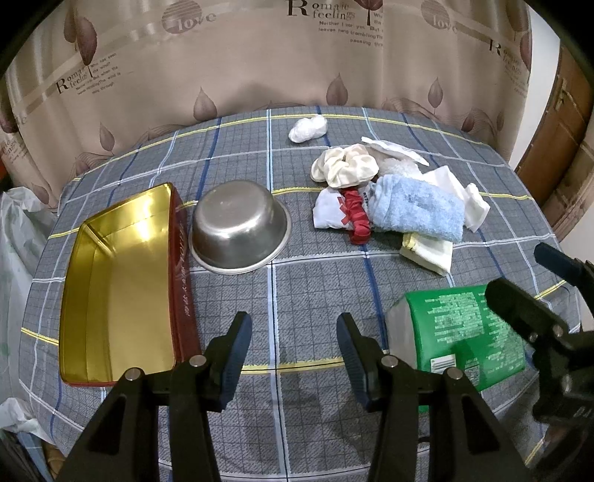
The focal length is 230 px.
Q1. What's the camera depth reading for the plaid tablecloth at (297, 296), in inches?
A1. 8.6

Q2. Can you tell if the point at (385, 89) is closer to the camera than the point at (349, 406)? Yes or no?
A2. No.

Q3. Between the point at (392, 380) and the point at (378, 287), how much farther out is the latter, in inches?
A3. 6.1

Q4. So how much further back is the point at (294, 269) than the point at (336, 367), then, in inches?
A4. 2.1

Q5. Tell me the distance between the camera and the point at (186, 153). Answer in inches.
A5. 14.3

